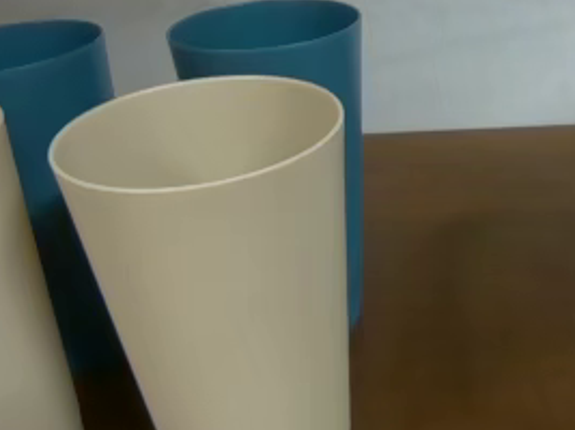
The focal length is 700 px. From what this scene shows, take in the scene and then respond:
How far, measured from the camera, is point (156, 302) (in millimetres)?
205

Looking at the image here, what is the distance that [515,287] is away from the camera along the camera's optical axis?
1.322 ft

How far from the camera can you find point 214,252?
0.632 ft

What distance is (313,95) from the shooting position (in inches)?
9.30

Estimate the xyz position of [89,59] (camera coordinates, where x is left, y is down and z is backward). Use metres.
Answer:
(0.084, -0.067, -0.314)

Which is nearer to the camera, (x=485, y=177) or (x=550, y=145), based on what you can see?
(x=485, y=177)

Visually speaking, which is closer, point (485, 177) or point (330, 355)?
point (330, 355)

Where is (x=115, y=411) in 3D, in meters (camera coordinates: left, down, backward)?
(0.085, 0.098, -0.359)

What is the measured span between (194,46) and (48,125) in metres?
0.07

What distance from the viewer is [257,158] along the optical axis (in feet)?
0.87

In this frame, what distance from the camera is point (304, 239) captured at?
204mm

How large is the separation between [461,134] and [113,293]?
1.479 ft

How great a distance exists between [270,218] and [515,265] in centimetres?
27.5

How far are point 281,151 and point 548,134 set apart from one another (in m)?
0.40

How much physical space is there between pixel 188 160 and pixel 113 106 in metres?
0.04

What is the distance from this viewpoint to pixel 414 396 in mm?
338

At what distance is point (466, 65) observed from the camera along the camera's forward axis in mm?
590

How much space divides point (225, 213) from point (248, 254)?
0.051 ft

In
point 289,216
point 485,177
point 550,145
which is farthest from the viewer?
point 550,145

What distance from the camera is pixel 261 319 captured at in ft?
0.69

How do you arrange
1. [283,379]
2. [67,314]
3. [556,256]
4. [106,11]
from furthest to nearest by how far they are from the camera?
[106,11] → [556,256] → [67,314] → [283,379]

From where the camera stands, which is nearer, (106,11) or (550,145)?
(550,145)

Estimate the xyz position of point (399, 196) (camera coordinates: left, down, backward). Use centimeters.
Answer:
(-8.4, -1.4, -51.7)
